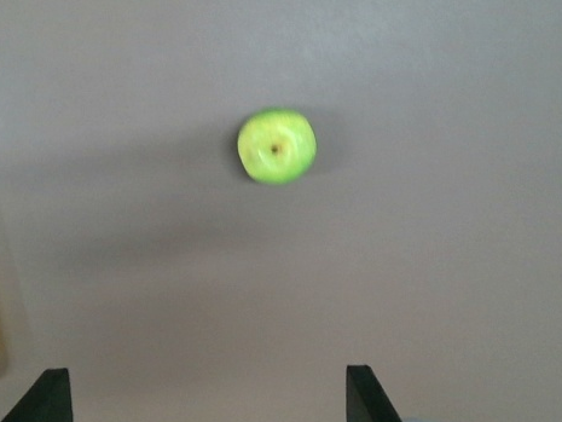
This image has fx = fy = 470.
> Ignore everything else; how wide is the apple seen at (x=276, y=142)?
7.9 cm
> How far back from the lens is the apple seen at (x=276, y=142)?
46.9 cm
